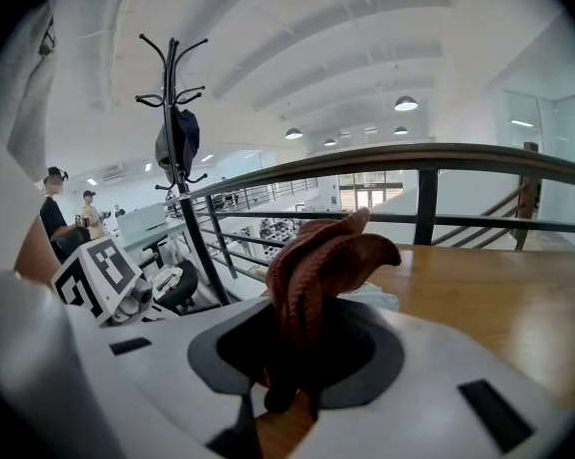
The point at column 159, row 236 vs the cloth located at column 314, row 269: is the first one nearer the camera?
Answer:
no
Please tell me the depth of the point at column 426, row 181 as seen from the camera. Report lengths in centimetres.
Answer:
34.2 centimetres.
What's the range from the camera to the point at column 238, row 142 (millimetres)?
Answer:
Looks like 4628 millimetres.
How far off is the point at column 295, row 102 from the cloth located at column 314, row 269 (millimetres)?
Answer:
approx 5520 millimetres
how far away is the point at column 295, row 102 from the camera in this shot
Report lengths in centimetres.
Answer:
The point at column 295, row 102 sits about 388.4 centimetres away.
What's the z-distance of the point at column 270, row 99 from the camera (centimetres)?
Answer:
371.0 centimetres.
